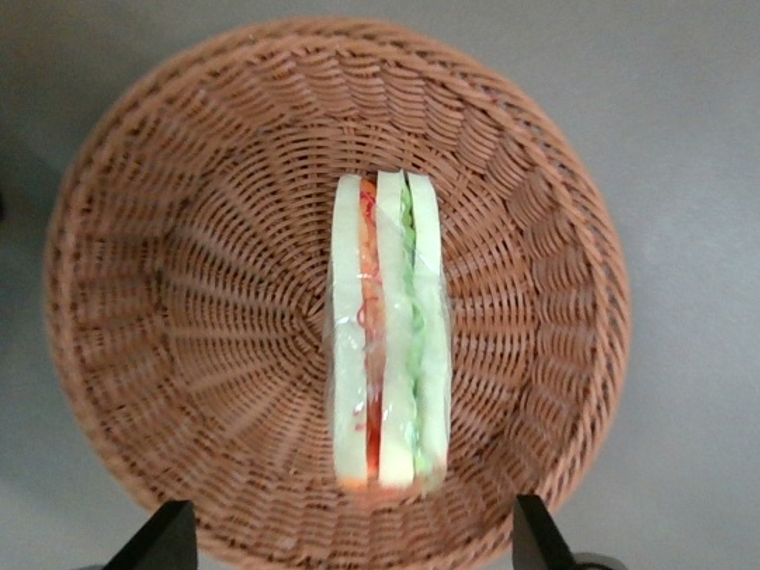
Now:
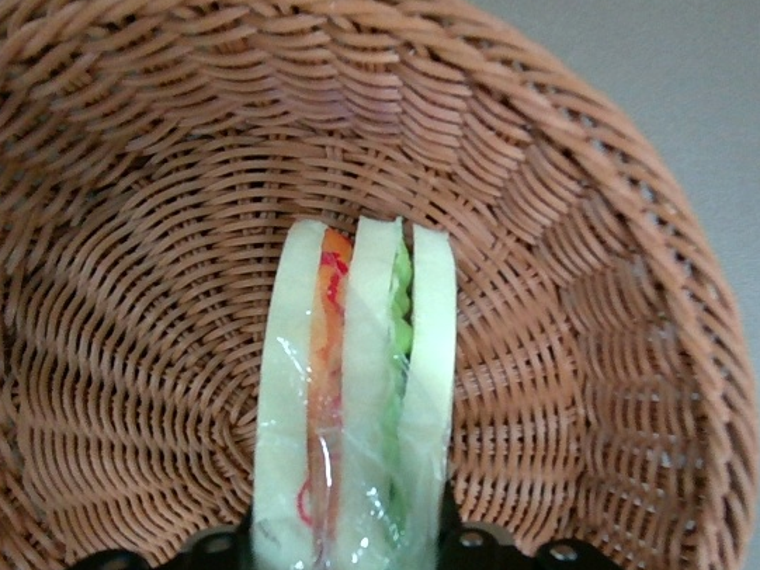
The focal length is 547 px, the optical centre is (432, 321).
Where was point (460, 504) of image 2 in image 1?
[457, 354]
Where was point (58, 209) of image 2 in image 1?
[182, 190]
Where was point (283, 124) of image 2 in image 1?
[315, 117]
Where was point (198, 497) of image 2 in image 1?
[288, 369]
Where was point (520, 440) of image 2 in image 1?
[491, 305]
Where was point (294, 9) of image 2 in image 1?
[316, 49]
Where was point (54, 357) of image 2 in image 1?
[187, 287]
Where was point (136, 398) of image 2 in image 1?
[242, 307]
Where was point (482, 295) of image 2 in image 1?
[454, 211]
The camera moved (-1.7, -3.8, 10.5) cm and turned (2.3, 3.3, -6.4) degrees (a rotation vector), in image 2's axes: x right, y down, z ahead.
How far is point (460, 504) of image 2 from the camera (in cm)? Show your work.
In image 1: (457, 354)
Lens distortion: small
Without the rotation = (457, 354) rotated by (-2.3, -3.3, 6.4) degrees = (420, 377)
Parallax in y = 377 - 504 = -127 px
Pixels from centre = 377 - 321 = 56 px
Depth = (focal length * move down - pixels from centre * move ahead) / parallax = (547 * (-3.8) - 56 * 10.5) / (-127) = (-2078.6 - 588) / (-127) = -2666.6 / (-127) = 21.0 cm
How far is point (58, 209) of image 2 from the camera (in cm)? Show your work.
In image 1: (182, 190)
Lens distortion: small
Without the rotation = (182, 190) rotated by (-2.3, -3.3, 6.4) degrees = (161, 180)
Parallax in x = 161 - 58 = 103 px
Pixels from centre = 161 - 432 = -271 px
Depth = (focal length * move right - pixels from centre * move ahead) / parallax = (547 * (-1.7) - (-271) * 10.5) / 103 = (-929.9 - (-2845.5)) / 103 = 1915.6 / 103 = 18.6 cm
